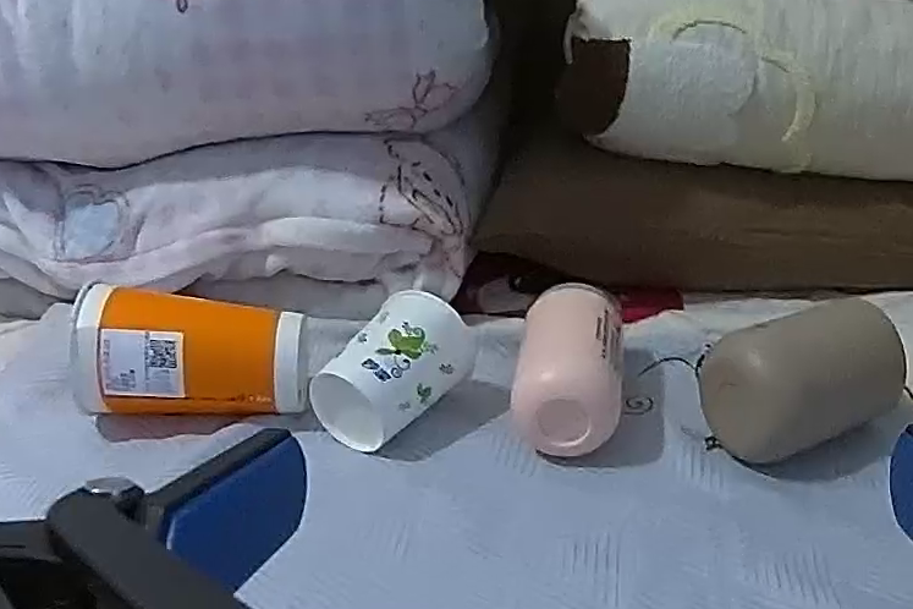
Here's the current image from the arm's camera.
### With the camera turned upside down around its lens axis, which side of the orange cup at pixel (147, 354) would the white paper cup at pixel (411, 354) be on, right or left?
left

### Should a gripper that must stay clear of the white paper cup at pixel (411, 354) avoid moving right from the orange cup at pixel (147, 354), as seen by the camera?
yes

